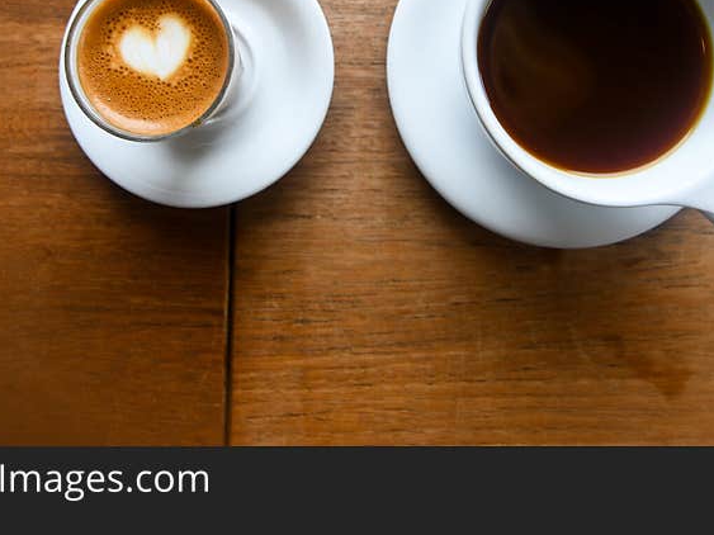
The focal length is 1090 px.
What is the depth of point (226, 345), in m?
0.440
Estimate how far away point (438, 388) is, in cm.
44.2
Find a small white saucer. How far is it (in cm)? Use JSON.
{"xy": [450, 105], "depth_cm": 41.9}
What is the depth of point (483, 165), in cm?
41.7
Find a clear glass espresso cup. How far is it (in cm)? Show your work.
Location: (83, 23)
Opposite edges: (70, 24), (236, 93)
Size in the image = sqrt((236 - 70)^2 + (93 - 24)^2) = 180 px
True size: about 6.6 cm
Distance from the camera = focal length * true size / size in the image = 1090 * 6.6 / 180 = 40.0 cm
